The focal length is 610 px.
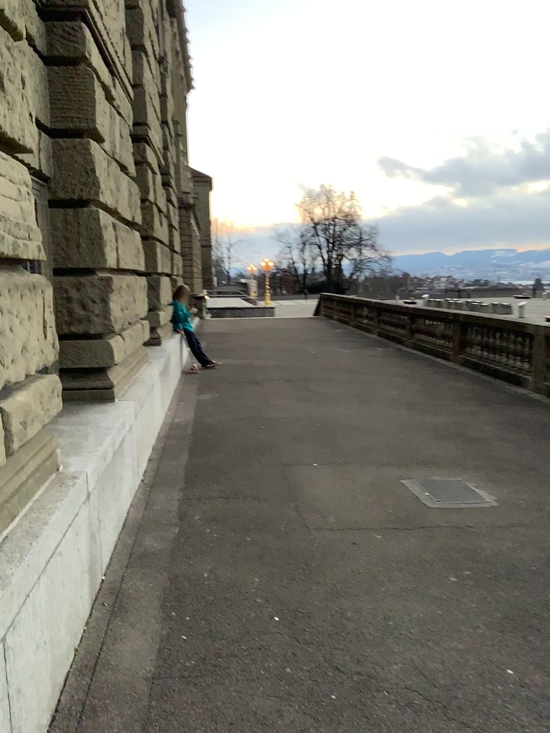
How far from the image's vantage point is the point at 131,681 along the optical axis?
2.59m

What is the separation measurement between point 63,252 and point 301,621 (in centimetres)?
310

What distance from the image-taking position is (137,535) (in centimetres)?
399

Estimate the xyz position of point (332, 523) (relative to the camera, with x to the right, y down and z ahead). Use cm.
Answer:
(41, 116, 426)

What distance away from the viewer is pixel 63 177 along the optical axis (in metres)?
4.49

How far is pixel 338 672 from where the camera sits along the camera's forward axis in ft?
8.77

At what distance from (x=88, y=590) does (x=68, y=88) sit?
142 inches

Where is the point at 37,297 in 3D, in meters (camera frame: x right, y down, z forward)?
(-1.05, -0.27, 2.70)

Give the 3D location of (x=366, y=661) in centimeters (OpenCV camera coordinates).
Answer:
(42, 137, 275)

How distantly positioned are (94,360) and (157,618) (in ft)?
7.42

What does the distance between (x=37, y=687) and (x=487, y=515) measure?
10.9ft

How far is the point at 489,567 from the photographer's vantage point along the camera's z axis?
3.69 metres

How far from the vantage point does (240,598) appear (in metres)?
3.26

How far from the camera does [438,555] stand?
3814mm

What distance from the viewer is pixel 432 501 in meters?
4.72

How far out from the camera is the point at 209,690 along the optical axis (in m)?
2.55

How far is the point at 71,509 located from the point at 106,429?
145 cm

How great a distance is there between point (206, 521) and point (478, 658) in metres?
2.04
